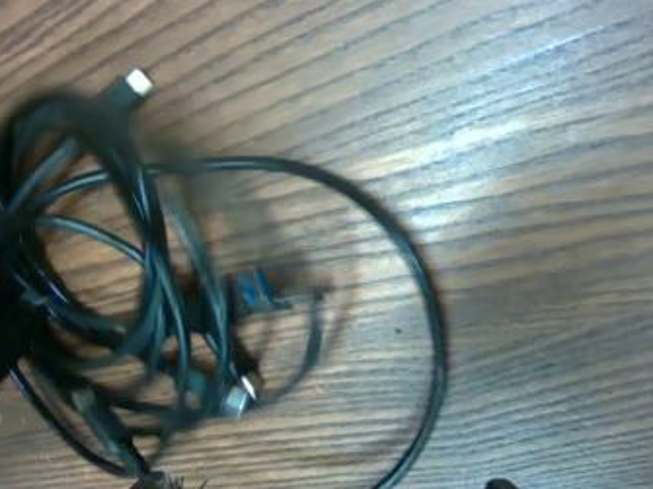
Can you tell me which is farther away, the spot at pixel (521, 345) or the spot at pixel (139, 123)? I think the spot at pixel (139, 123).
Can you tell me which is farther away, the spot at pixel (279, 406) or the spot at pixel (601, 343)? I think the spot at pixel (279, 406).
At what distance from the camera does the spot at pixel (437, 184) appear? The camera is 8.6 inches from the spot at pixel (437, 184).
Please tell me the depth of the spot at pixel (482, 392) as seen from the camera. It's roughly 8.7 inches from the lens.
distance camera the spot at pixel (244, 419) I'd say 9.9 inches.
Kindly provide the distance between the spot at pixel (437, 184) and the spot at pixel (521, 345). My estimate is 2.5 inches.
